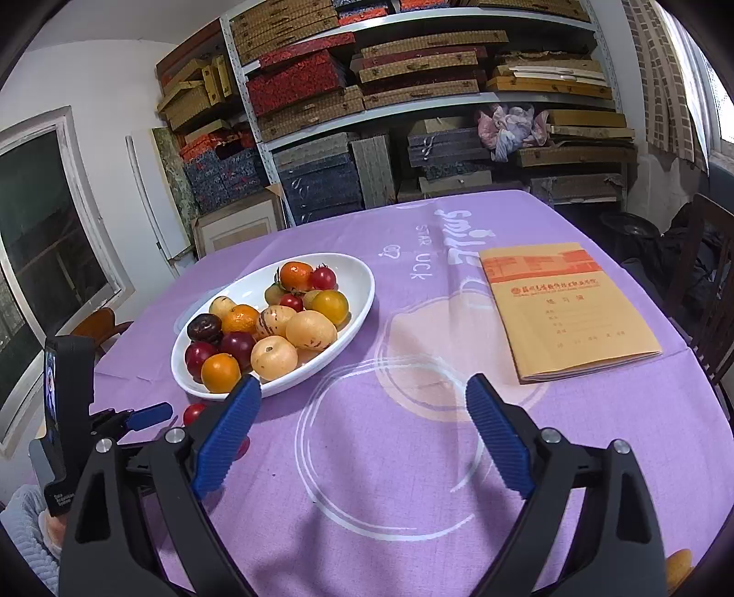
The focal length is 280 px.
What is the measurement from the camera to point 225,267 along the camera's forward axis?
0.61m

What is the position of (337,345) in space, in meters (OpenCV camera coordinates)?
(-0.020, 0.034, 0.223)

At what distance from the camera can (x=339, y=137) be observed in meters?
1.19

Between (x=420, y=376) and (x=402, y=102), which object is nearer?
(x=420, y=376)

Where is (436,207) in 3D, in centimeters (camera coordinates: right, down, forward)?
(15.7, -20.1, 56.0)

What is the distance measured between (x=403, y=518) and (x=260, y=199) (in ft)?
4.75

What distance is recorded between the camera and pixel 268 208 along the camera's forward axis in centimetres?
131.6

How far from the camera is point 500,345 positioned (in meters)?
0.22

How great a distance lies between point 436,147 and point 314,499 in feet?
4.37

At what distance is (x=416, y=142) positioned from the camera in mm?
1126

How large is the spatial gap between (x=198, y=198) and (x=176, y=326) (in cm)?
145.0

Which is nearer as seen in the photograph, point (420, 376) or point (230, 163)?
point (420, 376)

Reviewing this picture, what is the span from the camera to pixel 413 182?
52.00 inches

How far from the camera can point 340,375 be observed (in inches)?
9.42

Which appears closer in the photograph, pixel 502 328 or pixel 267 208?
pixel 502 328

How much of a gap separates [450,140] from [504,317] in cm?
116.6

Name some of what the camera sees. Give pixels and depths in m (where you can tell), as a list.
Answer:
- orange fruit (678, 563)
- yellow exercise book (569, 312): 0.212 m

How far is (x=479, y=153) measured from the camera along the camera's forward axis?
108.0 cm
